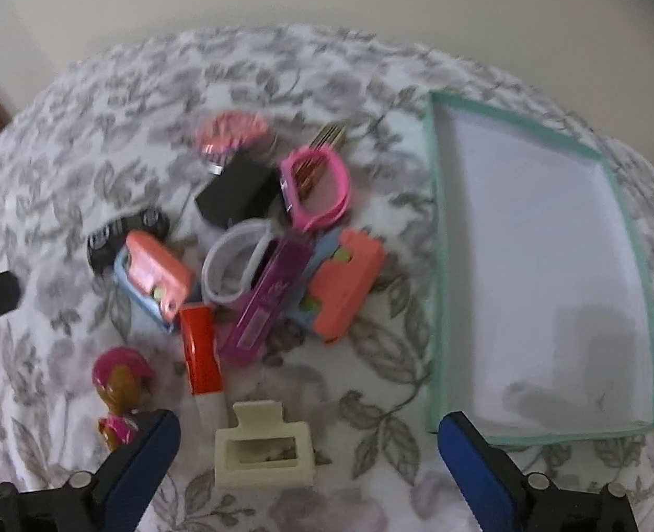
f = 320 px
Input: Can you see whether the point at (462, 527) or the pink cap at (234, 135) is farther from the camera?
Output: pink cap at (234, 135)
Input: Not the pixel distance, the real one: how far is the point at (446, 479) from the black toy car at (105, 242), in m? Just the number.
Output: 0.279
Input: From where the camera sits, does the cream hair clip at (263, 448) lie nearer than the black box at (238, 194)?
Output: Yes.
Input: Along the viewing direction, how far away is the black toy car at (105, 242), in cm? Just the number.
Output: 19.5
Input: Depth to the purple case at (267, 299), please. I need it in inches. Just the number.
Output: 6.8
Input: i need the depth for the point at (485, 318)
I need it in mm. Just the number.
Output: 195
